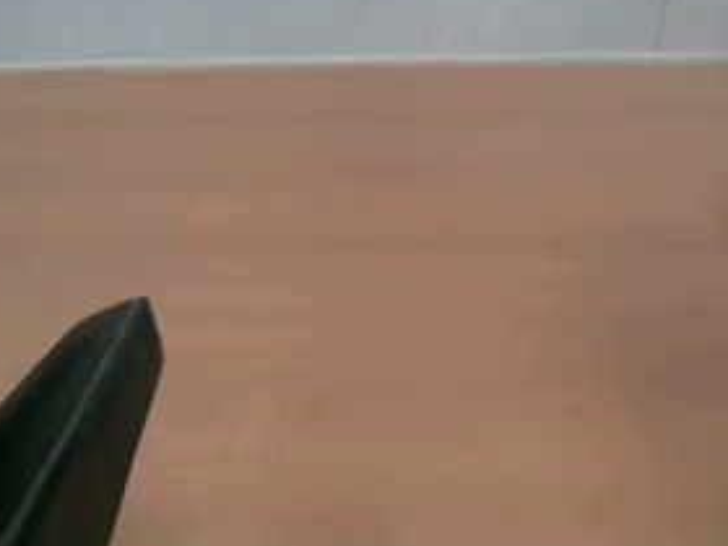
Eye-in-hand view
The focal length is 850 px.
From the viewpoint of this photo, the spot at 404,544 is thirty-five centimetres away.
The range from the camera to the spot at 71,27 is eighty-five centimetres.
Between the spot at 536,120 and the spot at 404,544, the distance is forty-seven centimetres.
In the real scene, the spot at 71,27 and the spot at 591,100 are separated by fifty centimetres, point to point.
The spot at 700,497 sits thirty-seven centimetres from the camera.
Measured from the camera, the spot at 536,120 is seventy-three centimetres away.
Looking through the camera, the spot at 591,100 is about seventy-seven centimetres away.
